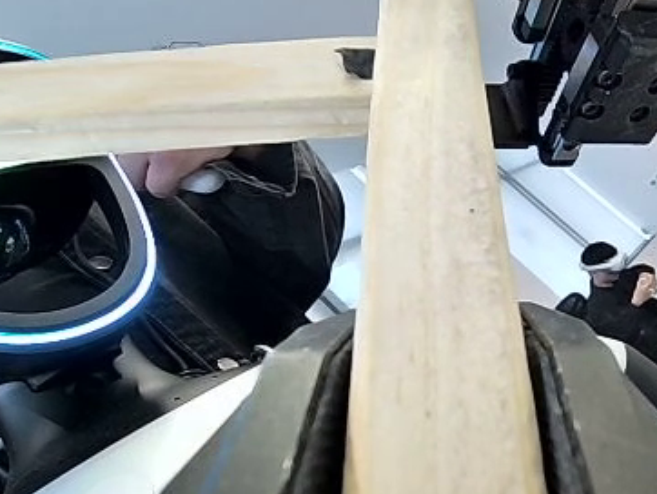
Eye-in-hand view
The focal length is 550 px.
In this image, which is closer: the spot at pixel 414,17 or the spot at pixel 579,351?
The spot at pixel 579,351
Quick one: depth of the spot at pixel 523,469?
60 mm
camera to the spot at pixel 392,220 longer than camera to the spot at pixel 420,427?
Yes
Roughly how far is the spot at pixel 392,220 from the spot at pixel 318,467 in the actual scene?
38 mm
Quick one: depth of the spot at pixel 318,467?
65 mm
